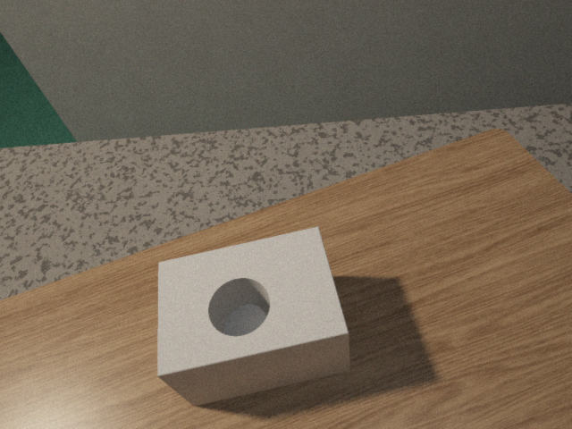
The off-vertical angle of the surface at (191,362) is 89°.
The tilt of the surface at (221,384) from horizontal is 90°.
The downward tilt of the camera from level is 52°.
